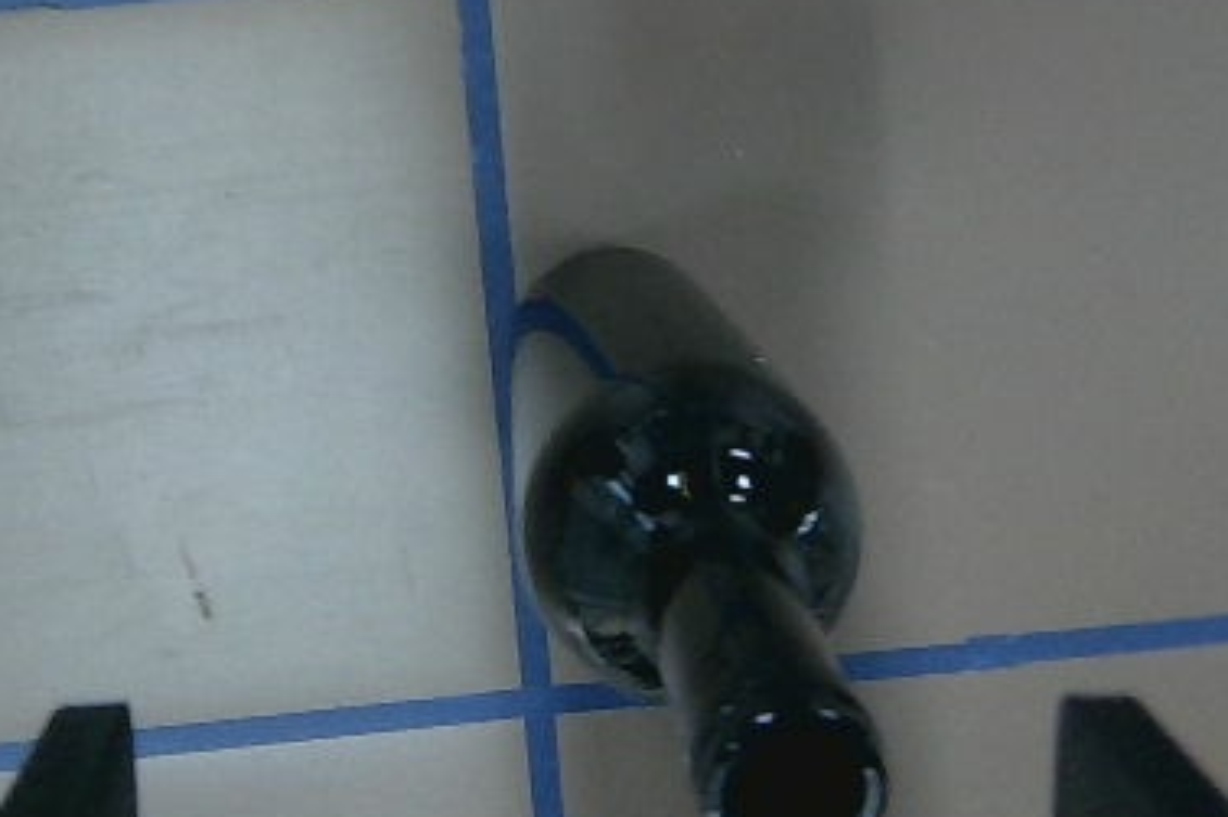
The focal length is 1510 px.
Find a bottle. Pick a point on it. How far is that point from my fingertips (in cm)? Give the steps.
Where the fingertips would meet: pixel (584, 734), depth ≈ 16.0 cm
Bottle: pixel (688, 496), depth ≈ 27.8 cm
Ahead = object depth − fingertip depth = 27.8 − 16.0 = 11.8 cm
Right of the fingertips ≈ 2.8 cm
Down from the fingertips ≈ -0.1 cm
Distance = √(ahead² + right² + down²) = √(11.8² + 2.8² + (-0.1)²) = 12.1 cm
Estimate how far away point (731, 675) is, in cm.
23.1
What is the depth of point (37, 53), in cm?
41.1
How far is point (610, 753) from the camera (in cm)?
45.6
